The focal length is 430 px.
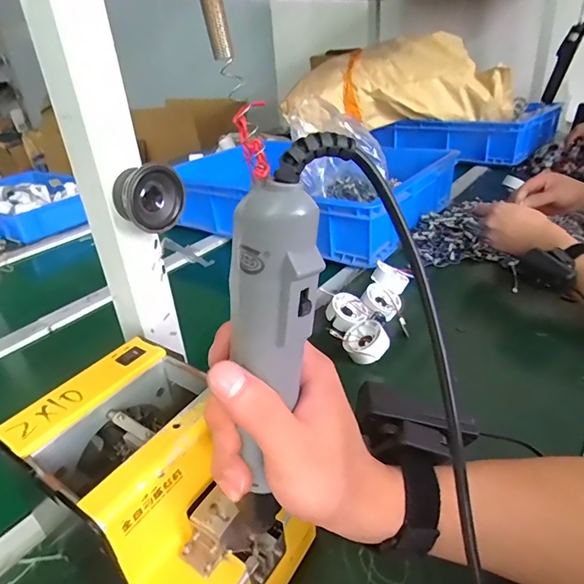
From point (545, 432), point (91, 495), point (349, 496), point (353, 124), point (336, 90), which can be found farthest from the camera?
point (336, 90)

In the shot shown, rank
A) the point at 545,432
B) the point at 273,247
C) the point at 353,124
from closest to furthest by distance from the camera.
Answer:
the point at 273,247 → the point at 545,432 → the point at 353,124

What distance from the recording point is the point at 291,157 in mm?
164

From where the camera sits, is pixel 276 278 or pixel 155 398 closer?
pixel 276 278

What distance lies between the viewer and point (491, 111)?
49.65 inches

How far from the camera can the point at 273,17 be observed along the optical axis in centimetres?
231.8

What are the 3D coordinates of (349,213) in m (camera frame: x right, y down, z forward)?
(0.096, -0.129, 0.706)

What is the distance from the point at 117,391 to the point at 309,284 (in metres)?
0.208

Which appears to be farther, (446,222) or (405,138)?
(405,138)

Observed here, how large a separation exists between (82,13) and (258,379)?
0.279 meters

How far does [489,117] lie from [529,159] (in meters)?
0.178

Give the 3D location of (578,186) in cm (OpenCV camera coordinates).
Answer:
(49.7, -18.2, 74.0)

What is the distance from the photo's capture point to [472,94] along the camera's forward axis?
47.70 inches

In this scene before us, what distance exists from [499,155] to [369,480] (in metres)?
1.225

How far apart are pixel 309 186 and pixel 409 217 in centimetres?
23.3

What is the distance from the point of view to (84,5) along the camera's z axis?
290 mm

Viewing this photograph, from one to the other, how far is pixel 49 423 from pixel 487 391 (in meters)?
0.551

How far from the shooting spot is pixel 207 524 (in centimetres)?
26.6

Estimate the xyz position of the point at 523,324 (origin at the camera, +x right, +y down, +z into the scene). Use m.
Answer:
(0.369, 0.051, 0.681)

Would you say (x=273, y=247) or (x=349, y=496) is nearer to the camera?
(x=273, y=247)

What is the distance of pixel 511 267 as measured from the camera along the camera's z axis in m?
0.727

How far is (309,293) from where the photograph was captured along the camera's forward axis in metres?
0.184

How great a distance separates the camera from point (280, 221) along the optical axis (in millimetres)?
170
